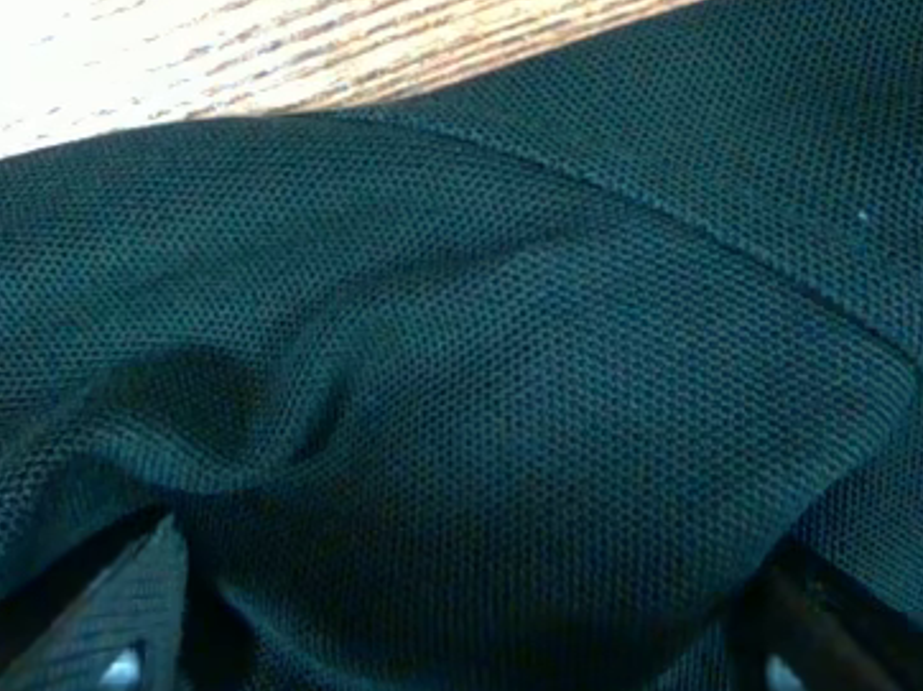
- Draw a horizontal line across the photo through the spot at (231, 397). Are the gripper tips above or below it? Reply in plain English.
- In the photo, the gripper tips are below the spot at (231, 397).
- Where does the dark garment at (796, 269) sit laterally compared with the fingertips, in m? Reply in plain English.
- Around 0.033 m right.
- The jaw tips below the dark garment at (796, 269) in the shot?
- Yes.
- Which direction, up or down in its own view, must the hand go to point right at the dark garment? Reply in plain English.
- Shift up.
